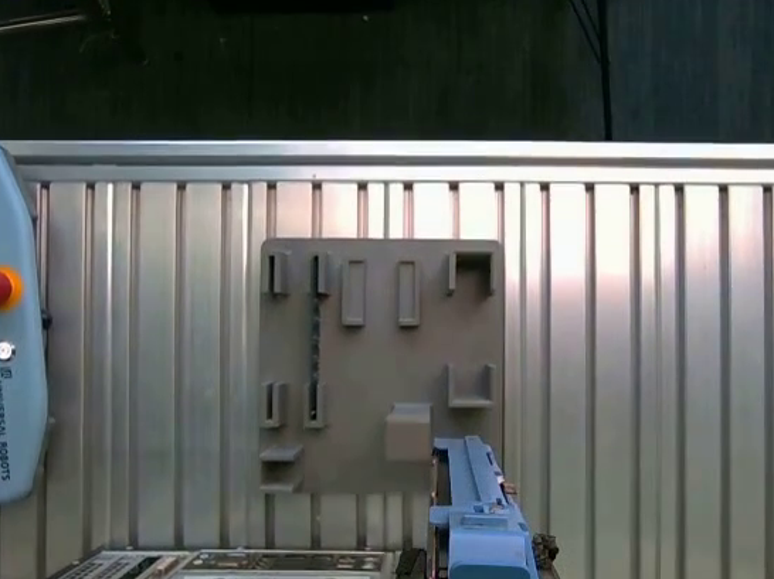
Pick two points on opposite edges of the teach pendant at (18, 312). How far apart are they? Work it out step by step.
Real size ~ 26.2 cm
Opposite edges: (18, 174), (18, 499)
Size in the image = 499 - 174 = 325 px
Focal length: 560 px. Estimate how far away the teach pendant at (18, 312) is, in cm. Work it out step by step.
Distance from the camera = focal length * real size / size in the image = 560 * 26.2 / 325 = 45.1 cm
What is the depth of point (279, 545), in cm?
47.9
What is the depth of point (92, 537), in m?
0.478
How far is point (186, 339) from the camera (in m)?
0.481
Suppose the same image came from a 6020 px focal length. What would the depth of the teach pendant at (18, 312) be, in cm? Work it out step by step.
Distance from the camera = focal length * real size / size in the image = 6020 * 26.2 / 325 = 485.3 cm
